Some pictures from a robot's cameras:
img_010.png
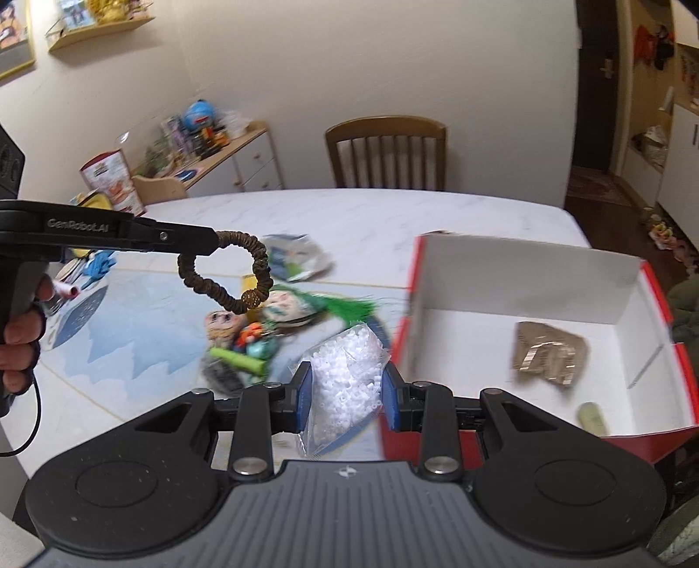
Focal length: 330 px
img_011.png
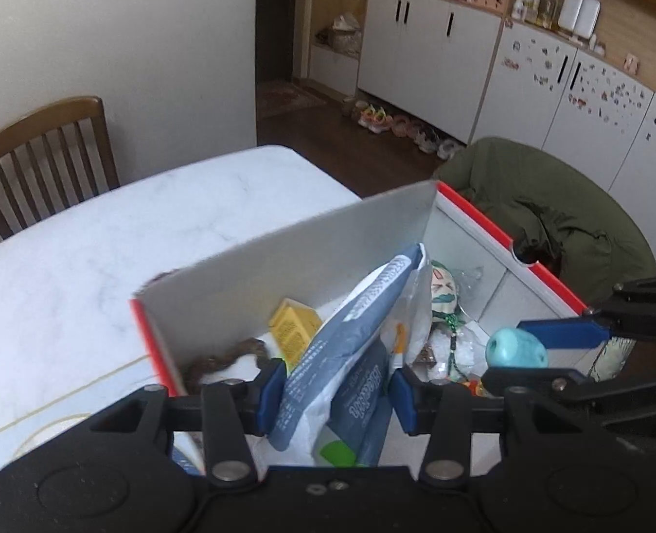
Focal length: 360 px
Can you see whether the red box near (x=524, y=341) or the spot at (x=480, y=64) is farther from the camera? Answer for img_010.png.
The spot at (x=480, y=64)
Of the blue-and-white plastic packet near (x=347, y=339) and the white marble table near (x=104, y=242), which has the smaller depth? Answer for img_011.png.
The blue-and-white plastic packet
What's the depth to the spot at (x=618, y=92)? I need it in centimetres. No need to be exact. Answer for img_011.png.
105 cm
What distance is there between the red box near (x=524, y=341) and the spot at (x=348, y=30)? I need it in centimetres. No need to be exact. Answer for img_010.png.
121 cm
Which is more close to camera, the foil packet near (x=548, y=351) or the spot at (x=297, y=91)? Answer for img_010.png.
The foil packet near (x=548, y=351)
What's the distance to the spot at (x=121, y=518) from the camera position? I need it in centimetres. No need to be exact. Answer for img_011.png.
4 cm
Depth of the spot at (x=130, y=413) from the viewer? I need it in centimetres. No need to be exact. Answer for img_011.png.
8 cm
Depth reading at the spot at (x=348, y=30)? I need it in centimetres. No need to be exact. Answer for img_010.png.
93 cm
